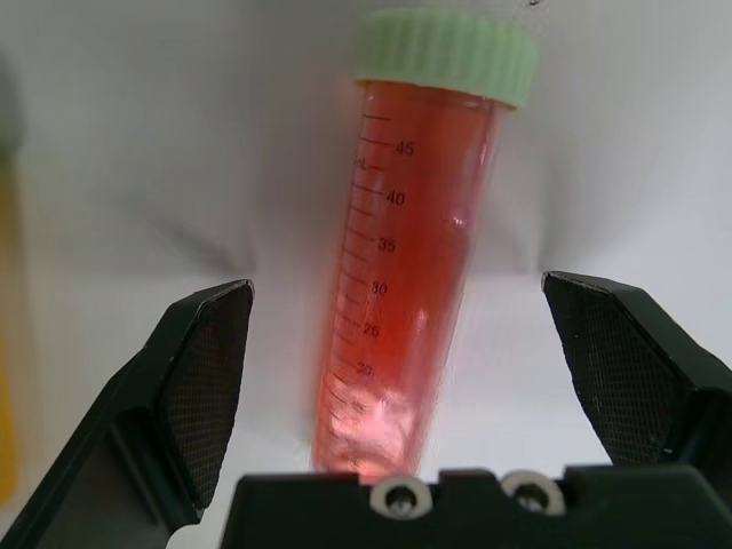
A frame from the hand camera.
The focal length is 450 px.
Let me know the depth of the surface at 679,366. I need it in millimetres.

The estimated depth of the surface at 679,366 from the camera is 63mm.

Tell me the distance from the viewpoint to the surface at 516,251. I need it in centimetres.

Looking through the camera, the surface at 516,251 is about 11.0cm away.

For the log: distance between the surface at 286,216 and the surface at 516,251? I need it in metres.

Going straight from the surface at 286,216 to the surface at 516,251 covers 0.057m.

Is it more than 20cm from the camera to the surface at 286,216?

No.

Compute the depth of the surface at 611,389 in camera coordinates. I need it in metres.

The surface at 611,389 sits 0.079m from the camera.

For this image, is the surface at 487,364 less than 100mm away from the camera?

No.

